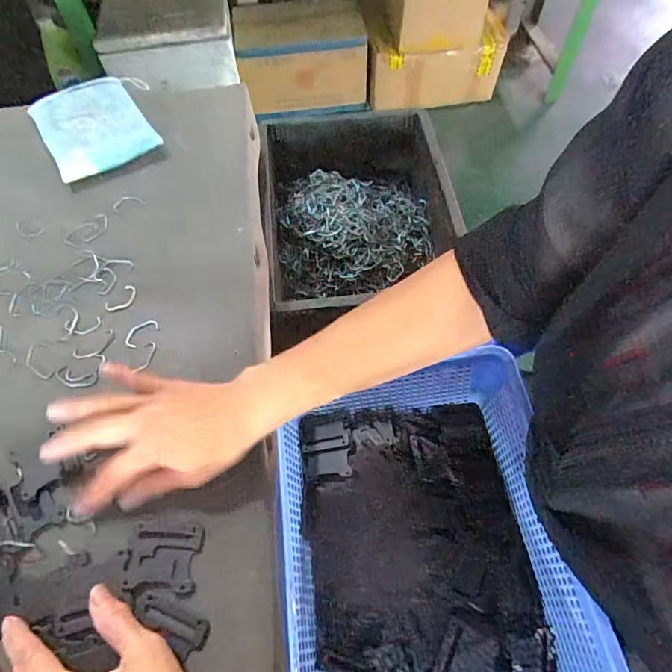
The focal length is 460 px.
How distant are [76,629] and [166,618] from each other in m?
0.06

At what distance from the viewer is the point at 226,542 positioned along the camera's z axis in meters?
0.33

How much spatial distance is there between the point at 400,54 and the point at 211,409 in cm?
169.7

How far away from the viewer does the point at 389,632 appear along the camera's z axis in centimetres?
38.7

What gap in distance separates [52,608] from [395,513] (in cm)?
27.5

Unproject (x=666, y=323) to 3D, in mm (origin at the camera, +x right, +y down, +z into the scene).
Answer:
(147, -5, 203)

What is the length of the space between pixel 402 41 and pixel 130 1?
3.076 feet

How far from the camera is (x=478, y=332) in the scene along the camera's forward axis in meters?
0.34

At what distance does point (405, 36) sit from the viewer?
157.2 cm

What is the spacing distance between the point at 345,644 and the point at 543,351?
0.29 m

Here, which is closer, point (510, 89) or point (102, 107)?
point (102, 107)

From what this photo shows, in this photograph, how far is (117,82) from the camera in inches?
23.41

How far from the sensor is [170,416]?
0.33 meters

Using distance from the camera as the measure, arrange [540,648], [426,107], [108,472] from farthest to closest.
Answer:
1. [426,107]
2. [540,648]
3. [108,472]

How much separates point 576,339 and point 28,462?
0.41m

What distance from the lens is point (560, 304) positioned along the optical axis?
10.87 inches

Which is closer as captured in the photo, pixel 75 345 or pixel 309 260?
pixel 75 345

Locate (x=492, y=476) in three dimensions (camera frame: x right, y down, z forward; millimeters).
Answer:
(153, 138, 446)

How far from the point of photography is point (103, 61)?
1.37 m

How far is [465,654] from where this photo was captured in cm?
37.7

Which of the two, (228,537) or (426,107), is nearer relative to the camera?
(228,537)

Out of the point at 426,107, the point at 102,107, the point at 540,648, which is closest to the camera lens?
the point at 540,648

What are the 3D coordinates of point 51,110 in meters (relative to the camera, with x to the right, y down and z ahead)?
(-0.352, -0.278, 0.562)
